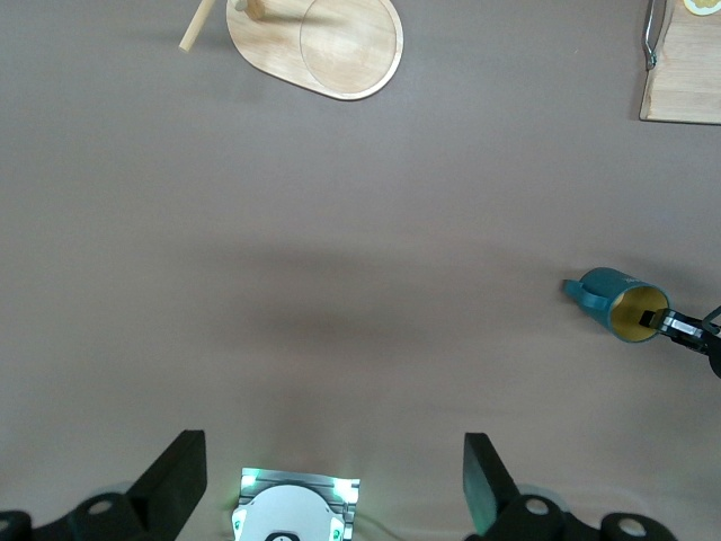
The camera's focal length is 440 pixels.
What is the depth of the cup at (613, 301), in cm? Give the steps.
True size ≈ 7.3 cm
Endpoints: (602, 324), (626, 275)
Size in the image = √((626 - 602)² + (324 - 275)²) = 55 px
Depth = focal length · true size / size in the image = 440 · 7.3 / 55 = 58.4 cm
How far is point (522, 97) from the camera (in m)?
0.570
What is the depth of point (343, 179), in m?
0.596
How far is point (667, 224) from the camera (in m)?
0.622
